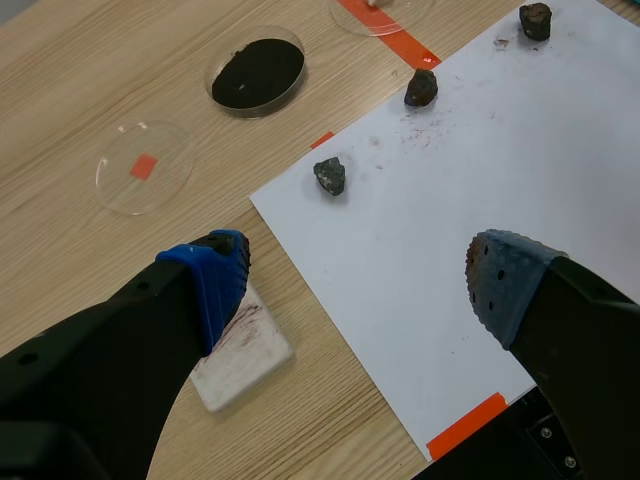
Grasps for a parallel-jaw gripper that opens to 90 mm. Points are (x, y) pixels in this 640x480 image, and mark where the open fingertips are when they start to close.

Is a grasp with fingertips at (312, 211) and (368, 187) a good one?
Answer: No

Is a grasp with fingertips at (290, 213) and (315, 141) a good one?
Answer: No

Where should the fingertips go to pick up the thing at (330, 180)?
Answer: [[306, 192], [361, 170]]

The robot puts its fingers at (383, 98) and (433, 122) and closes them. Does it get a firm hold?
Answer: No

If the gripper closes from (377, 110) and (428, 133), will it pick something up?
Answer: No

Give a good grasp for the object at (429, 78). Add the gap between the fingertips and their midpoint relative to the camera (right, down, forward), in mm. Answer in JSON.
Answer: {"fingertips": [[400, 84], [445, 105]], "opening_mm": 40, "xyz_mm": [74, -115, 293]}

